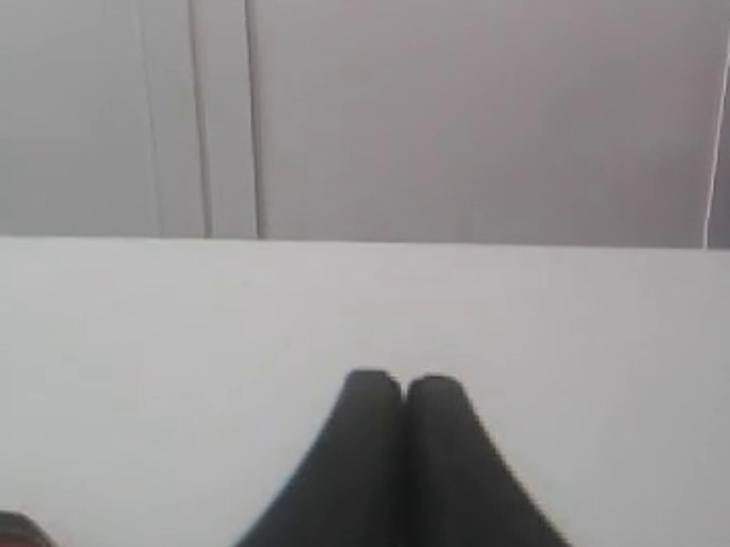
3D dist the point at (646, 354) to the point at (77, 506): 320mm
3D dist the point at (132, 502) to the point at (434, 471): 445mm
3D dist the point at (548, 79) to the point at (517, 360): 312mm
